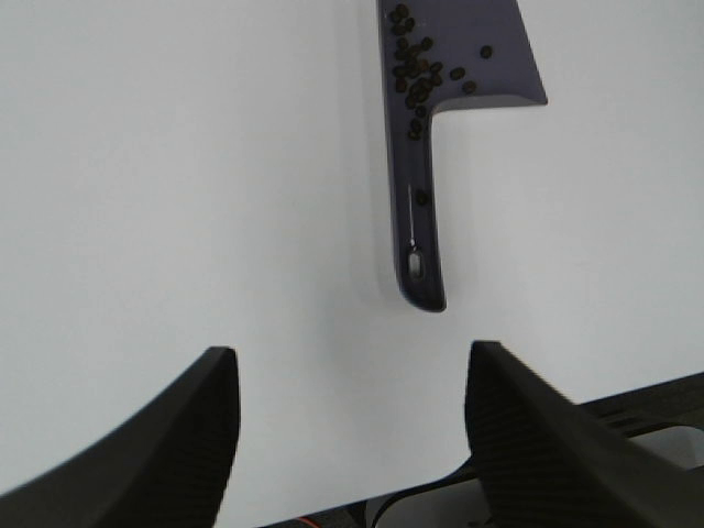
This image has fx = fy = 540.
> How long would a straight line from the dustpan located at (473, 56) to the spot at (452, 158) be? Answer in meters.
Close to 0.076 meters.
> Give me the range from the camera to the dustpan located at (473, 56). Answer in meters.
0.387 meters from the camera.
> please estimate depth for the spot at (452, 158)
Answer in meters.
About 0.378 meters.
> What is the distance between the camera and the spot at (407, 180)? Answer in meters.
About 0.370 meters from the camera.
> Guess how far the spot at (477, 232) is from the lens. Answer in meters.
0.371 meters.
